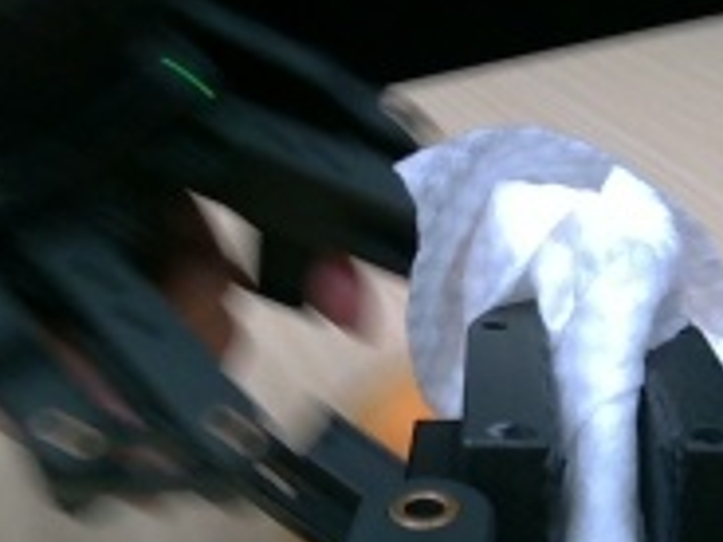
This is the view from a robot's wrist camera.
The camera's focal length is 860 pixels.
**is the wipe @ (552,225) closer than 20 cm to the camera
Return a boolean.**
True

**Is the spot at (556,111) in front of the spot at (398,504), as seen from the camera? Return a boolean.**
False

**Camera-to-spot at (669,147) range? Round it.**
47 cm.

